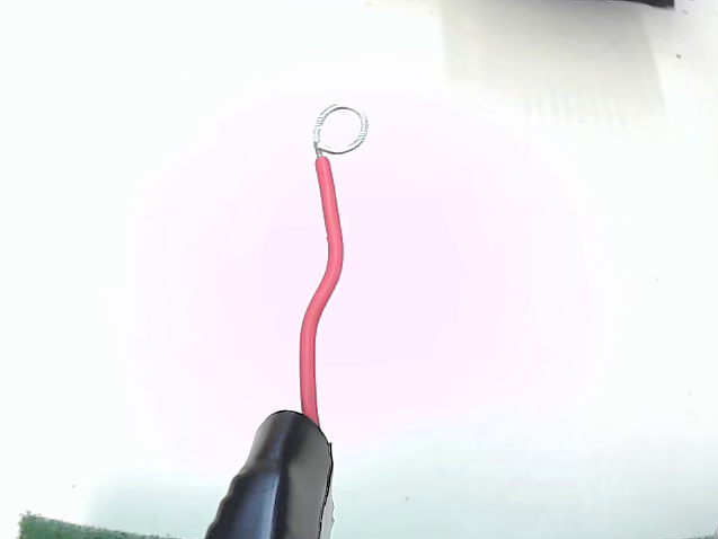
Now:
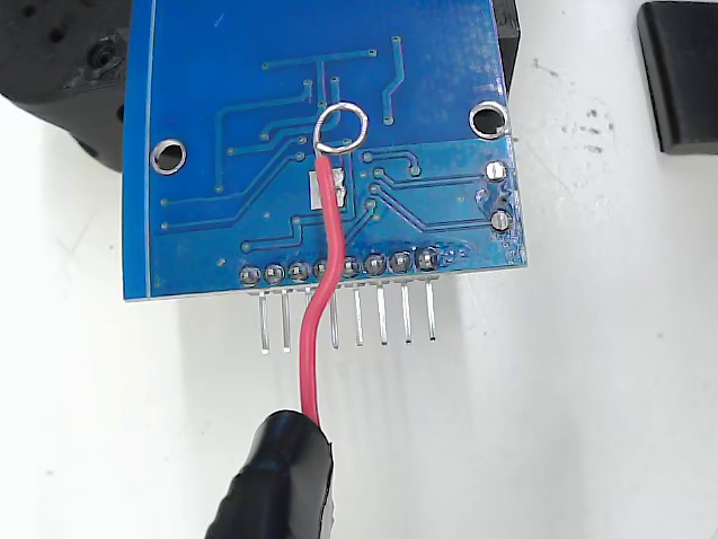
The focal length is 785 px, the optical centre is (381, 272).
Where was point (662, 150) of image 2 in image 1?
out of view
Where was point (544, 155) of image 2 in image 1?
[704, 25]
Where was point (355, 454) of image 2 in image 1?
[592, 176]
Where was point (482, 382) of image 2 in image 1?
[682, 142]
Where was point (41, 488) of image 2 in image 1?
[281, 190]
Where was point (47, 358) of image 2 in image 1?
[314, 89]
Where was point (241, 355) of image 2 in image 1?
[500, 100]
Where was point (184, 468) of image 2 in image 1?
[442, 175]
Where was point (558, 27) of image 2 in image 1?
out of view
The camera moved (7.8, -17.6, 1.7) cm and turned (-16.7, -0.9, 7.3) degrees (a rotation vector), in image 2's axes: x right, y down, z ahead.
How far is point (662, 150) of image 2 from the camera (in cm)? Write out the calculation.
Same point in image 1: out of view, so can't triangulate
Depth by eye ≈ 23.3 cm
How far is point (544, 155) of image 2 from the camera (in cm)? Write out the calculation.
Same point in image 1: (704, 25)
Lens distortion: too large to triangulate
Depth by eye ≈ 23.9 cm
